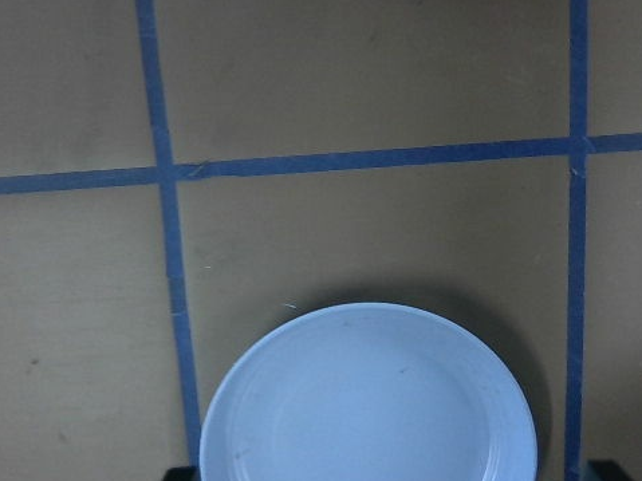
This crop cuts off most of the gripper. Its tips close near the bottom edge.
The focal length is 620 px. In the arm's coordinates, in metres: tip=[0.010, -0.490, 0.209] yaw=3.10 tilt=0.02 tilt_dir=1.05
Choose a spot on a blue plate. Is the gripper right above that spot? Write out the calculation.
Blue plate: pixel (367, 448)
Going straight down, the gripper lands at: (367, 309)
Gap right in the image ≈ 0.000 m
Gap up in the image ≈ -0.093 m
Image right, in the arm's axes = (cos(yaw), sin(yaw)) = (cos(3.10), sin(3.10)) = (-0.999, 0.042)
Image up, in the arm's axes = (-sin(yaw), cos(yaw)) = (-0.042, -0.999)
Move = gap right * image right + gap up * image up = 0.000 * (-0.999, 0.042) + (-0.093) * (-0.042, -0.999) = (0.004, 0.093) m
Goal = tip + move = (0.010, -0.490) + (0.004, 0.093) = (0.014, -0.397) m
Distance to move = sqrt(0.004^2 + 0.093^2) = 0.093 m
Lined up (within 0.02 m)? 0.093 >= 0.02, so no
